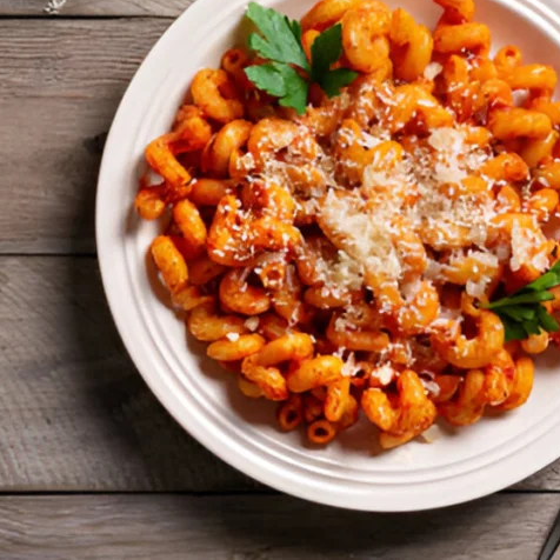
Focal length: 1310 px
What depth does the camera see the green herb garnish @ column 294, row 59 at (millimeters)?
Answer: The depth is 563 mm.
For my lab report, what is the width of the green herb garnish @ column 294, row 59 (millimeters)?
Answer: Looks like 50 mm.
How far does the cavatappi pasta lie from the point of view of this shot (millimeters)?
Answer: It's 548 mm away.
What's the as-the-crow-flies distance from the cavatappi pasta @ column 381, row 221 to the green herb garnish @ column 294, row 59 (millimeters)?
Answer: Around 80 mm.
